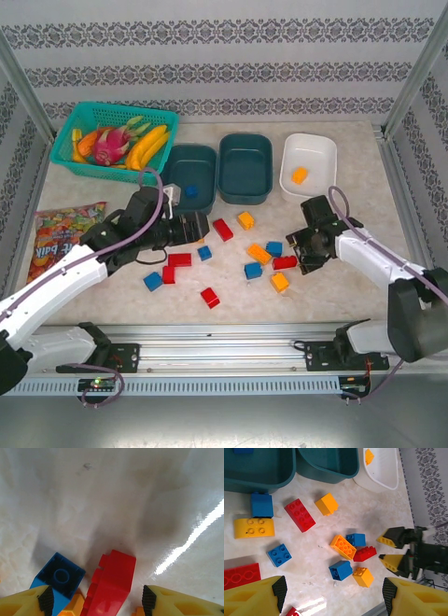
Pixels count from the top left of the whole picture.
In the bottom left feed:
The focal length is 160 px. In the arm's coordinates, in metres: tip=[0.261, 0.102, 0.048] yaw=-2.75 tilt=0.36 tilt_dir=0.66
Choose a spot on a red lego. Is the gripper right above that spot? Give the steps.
Red lego: pixel (111, 581)
Going straight down, the gripper lands at: (102, 582)
Error right in the image: about 0.005 m
Error up in the image: about 0.002 m
Image right, in the arm's axes = (cos(yaw), sin(yaw)) = (cos(-2.75), sin(-2.75)) = (-0.924, -0.382)
Image up, in the arm's axes = (-sin(yaw), cos(yaw)) = (0.382, -0.924)
Move = error right * image right + error up * image up = 0.005 * (-0.924, -0.382) + 0.002 * (0.382, -0.924) = (-0.004, -0.004) m
Target = tip + move = (0.261, 0.102) + (-0.004, -0.004) = (0.257, 0.098) m
Length of the move = sqrt((-0.004)^2 + (-0.004)^2) = 0.006 m
Lined up (within 0.02 m)? 0.006 < 0.02, so yes
